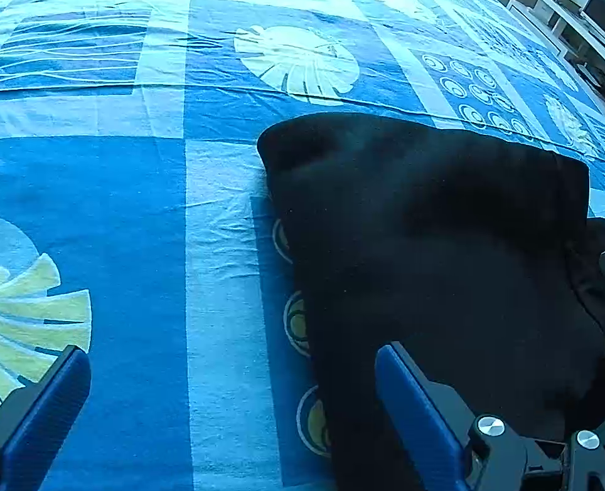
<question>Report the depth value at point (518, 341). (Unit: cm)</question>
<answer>Roughly 19.9 cm.</answer>
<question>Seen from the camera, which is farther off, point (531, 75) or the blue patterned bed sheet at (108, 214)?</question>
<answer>Point (531, 75).</answer>
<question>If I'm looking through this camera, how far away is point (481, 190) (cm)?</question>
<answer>Roughly 22.9 cm.</answer>
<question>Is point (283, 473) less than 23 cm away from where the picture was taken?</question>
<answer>Yes.</answer>
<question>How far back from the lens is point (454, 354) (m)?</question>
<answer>Roughly 0.178 m.</answer>
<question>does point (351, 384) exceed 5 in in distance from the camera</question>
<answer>Yes.</answer>
